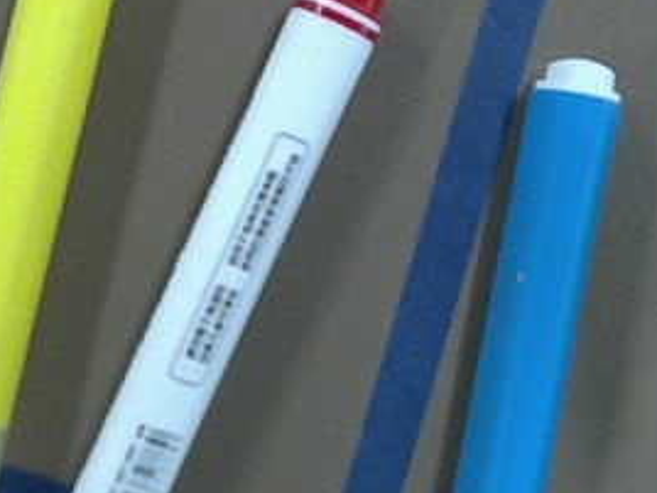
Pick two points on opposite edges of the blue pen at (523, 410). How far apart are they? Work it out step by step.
Actual span ≈ 1.5 cm
Opposite edges: (470, 401), (557, 417)
Apparent span = √((557 − 470)² + (417 − 401)²) = 88 px
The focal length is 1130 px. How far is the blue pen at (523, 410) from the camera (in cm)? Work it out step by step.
Depth = focal length × actual span ÷ apparent span = 1130 × 1.5 ÷ 88 = 19.3 cm
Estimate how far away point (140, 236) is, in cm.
20.1
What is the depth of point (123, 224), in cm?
20.2
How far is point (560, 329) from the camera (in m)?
0.19
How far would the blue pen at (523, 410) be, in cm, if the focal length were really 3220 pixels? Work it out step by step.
Depth = focal length × actual span ÷ apparent span = 3220 × 1.5 ÷ 88 = 54.9 cm
